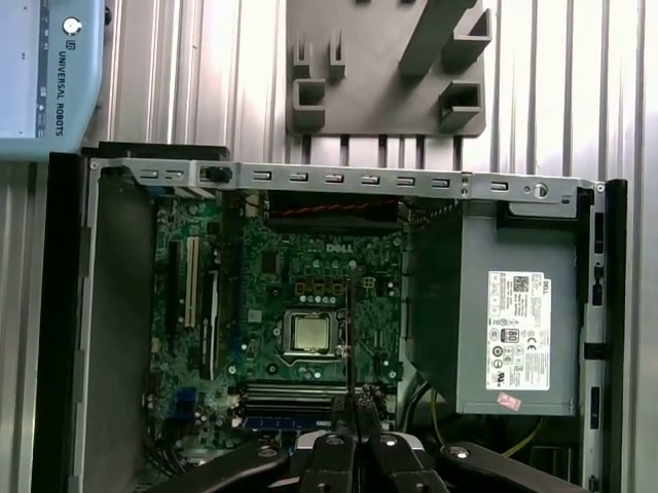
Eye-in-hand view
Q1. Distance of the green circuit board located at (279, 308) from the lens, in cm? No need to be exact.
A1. 40 cm, roughly.

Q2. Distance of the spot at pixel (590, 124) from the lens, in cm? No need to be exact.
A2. 43 cm, roughly.

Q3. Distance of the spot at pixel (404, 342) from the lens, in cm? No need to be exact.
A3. 41 cm, roughly.

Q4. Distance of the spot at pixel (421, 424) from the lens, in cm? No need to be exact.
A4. 41 cm, roughly.

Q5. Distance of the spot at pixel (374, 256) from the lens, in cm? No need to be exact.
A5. 41 cm, roughly.

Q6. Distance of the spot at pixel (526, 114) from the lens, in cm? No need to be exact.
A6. 43 cm, roughly.

